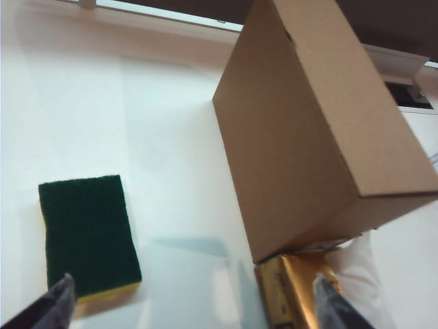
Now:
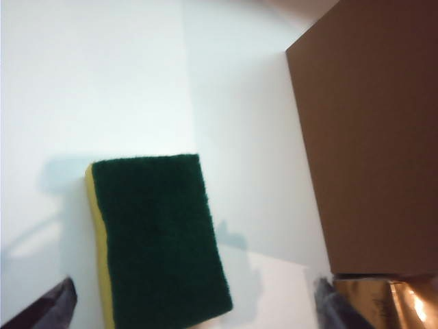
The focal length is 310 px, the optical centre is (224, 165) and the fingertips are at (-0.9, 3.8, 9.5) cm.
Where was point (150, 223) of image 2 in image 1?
[79, 222]
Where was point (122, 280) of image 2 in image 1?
[56, 260]
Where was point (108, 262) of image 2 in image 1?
[46, 250]
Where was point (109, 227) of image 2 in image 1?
[48, 226]
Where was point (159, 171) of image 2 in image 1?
[87, 188]
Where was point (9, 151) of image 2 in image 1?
out of view
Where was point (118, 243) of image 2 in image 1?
[54, 237]
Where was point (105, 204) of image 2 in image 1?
[46, 211]
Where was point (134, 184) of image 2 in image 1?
[68, 197]
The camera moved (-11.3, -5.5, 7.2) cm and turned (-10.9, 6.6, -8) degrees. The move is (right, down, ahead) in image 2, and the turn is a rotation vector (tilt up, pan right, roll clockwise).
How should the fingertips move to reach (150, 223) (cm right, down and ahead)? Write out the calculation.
In image 1: (79, 222)
Lens distortion: small
Corrected for the turn = (79, 222) rotated by (10.9, -6.6, 8) degrees = (32, 140)
Shift in x = 32 − 150 = -118 px
Pixels from centre = 32 − 224 = -192 px
Depth = (focal length × move right − pixels from centre × move ahead) ÷ shift = (310 × (-11.3) − (-192) × 7.2) ÷ (-118) = (-3503 − (-1382.4)) ÷ (-118) = -2120.6 ÷ (-118) = 18.0 cm
Right of the camera = (x − centre x) × depth ÷ focal length = (150 − 224) × 18.0 ÷ 310 = -4.3 cm
Down from the camera = (y − centre y) × depth ÷ focal length = (223 − 165) × 18.0 ÷ 310 = 3.4 cm
Offset = (right, down, depth) − fingertips = (-4.3, 3.4, 18.0) − (-0.9, 3.8, 9.5) = (-3.4, -0.4, 8.5) cm
Between the fingers? no
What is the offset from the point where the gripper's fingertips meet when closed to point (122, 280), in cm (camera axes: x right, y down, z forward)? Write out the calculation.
In image 1: (56, 260)
Lens distortion: small
Corrected for the turn = (56, 260) rotated by (10.9, -6.6, 8) degrees = (5, 176)
Shift in x = 5 − 122 = -117 px
Pixels from centre = 5 − 224 = -219 px
Depth = (focal length × move right − pixels from centre × move ahead) ÷ shift = (310 × (-11.3) − (-219) × 7.2) ÷ (-117) = (-3503 − (-1576.8)) ÷ (-117) = -1926.2 ÷ (-117) = 16.5 cm
Right of the camera = (x − centre x) × depth ÷ focal length = (122 − 224) × 16.5 ÷ 310 = -5.4 cm
Down from the camera = (y − centre y) × depth ÷ focal length = (280 − 165) × 16.5 ÷ 310 = 6.1 cm
Offset = (right, down, depth) − fingertips = (-5.4, 6.1, 16.5) − (-0.9, 3.8, 9.5) = (-4.5, 2.3, 7.0) cm
Between the fingers? no
